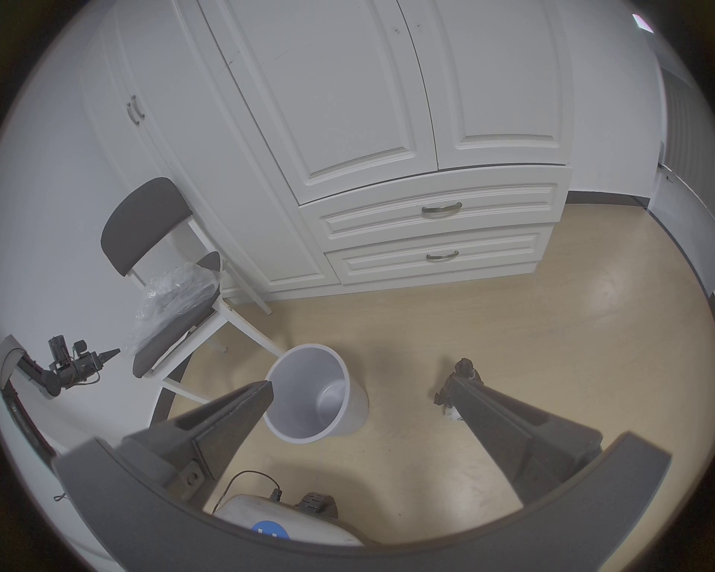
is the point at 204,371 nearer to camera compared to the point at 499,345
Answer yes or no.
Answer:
no
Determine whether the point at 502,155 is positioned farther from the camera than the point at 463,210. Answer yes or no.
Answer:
no
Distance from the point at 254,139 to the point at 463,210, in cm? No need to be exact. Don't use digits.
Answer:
fifty-nine centimetres
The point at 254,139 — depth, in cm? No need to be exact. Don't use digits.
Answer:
thirty-nine centimetres
